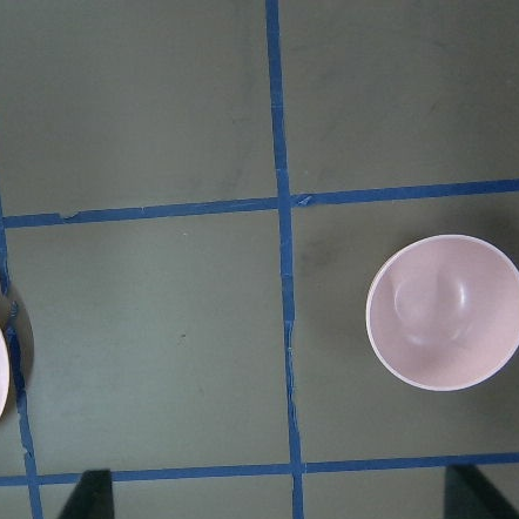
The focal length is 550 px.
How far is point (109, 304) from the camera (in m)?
0.46
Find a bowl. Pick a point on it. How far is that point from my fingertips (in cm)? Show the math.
Where the fingertips would meet: pixel (275, 479), depth ≈ 16.0 cm
Bowl: pixel (447, 298), depth ≈ 44.7 cm
Forward = object depth - fingertip depth = 44.7 - 16.0 = 28.7 cm
Right of the fingertips ≈ 16.3 cm
Down from the fingertips ≈ -4.5 cm
Total distance = √(forward² + right² + down²) = √(28.7² + 16.3² + (-4.5)²) = 33.3 cm
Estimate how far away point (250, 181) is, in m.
0.44
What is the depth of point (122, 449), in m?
0.49
